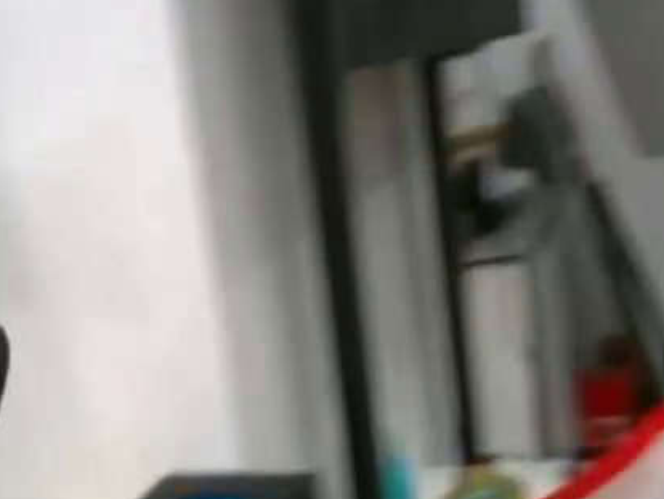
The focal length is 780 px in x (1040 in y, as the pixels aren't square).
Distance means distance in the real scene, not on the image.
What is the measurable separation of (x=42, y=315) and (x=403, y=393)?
0.568 m

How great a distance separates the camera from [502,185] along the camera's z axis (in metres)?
2.263

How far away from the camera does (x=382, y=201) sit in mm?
1225

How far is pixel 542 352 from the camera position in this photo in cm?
213.2

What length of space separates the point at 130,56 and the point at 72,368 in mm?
303

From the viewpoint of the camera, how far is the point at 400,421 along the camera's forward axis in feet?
3.953

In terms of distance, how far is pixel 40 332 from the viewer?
3.100 ft

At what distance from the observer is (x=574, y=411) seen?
2796 millimetres

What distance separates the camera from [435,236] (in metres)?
1.411

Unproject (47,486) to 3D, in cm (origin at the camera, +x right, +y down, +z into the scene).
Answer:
(-37.8, 23.5, 98.9)

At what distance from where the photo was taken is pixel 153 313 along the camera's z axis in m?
0.880

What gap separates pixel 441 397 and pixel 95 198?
2.574ft

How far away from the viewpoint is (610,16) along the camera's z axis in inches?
70.04

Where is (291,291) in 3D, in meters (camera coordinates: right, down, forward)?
(-0.054, 0.041, 0.984)

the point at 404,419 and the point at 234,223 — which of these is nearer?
the point at 234,223

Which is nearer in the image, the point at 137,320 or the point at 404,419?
the point at 137,320

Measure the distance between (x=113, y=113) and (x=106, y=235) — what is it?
10.6cm

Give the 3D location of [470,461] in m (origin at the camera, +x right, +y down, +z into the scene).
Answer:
(0.257, 0.300, 1.470)

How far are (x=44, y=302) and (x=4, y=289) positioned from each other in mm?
64

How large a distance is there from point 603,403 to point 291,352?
2.057 metres
